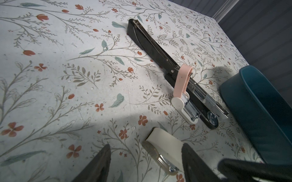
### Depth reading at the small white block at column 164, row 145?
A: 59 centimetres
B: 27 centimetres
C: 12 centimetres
C

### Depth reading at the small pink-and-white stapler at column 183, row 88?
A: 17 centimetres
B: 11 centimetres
A

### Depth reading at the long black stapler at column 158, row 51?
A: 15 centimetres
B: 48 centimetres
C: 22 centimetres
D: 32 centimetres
C

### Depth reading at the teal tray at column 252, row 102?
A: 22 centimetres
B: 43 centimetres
A

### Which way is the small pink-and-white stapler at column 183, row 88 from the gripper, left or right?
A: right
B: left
A

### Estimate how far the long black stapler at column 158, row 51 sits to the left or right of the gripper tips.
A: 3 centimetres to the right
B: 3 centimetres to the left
A

